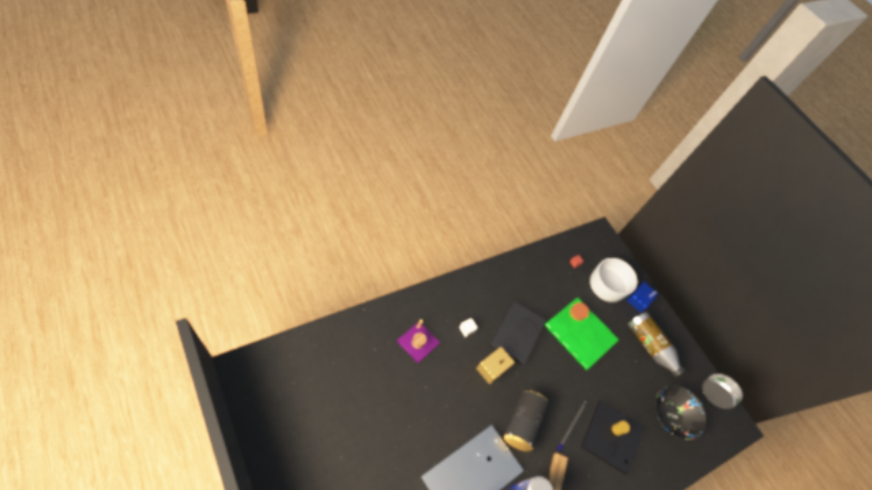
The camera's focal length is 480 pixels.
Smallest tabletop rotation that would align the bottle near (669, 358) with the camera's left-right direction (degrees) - 60 deg
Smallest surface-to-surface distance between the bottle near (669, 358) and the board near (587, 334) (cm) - 4.9 cm
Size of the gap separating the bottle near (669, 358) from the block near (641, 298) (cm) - 2.0 cm
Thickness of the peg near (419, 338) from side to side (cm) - 3.1 cm
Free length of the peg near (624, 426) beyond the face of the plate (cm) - 3.1 cm
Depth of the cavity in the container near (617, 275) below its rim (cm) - 5.0 cm
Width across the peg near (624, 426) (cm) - 2.7 cm
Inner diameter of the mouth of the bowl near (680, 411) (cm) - 12.9 cm
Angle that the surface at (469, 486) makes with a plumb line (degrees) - 90 deg
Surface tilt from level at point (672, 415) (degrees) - 0 deg
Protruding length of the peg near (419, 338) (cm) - 2.6 cm
